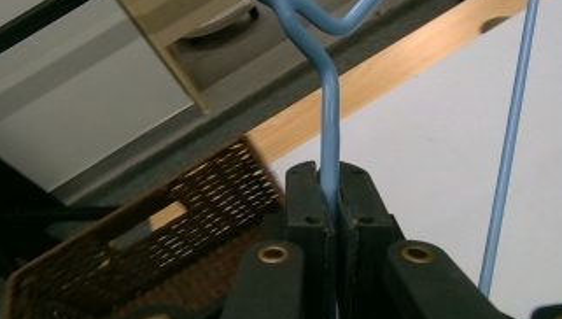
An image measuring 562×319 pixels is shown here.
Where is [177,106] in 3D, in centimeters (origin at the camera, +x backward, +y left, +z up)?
(-150.4, 40.5, 20.9)

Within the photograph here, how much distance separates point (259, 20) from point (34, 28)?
1130mm

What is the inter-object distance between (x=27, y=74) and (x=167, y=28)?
1.515ft

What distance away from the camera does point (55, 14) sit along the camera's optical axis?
89.5cm

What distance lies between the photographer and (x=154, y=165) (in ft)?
4.913

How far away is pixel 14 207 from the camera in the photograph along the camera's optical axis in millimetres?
1217

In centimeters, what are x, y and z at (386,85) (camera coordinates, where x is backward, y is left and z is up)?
(-52.3, -14.4, 10.2)

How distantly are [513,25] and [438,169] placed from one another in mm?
236

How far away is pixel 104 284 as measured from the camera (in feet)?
1.306

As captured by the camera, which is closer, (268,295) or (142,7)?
(268,295)

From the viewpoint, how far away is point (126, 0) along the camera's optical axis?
122.6 centimetres

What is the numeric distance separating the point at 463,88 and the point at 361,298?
0.440 m

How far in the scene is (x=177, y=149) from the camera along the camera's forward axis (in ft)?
4.946

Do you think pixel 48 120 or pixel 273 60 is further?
pixel 273 60

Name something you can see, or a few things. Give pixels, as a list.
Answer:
- blue wire [330,120]

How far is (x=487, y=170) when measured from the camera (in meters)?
0.377

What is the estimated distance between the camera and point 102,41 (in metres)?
1.241

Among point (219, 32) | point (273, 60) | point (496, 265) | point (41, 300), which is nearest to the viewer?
point (496, 265)
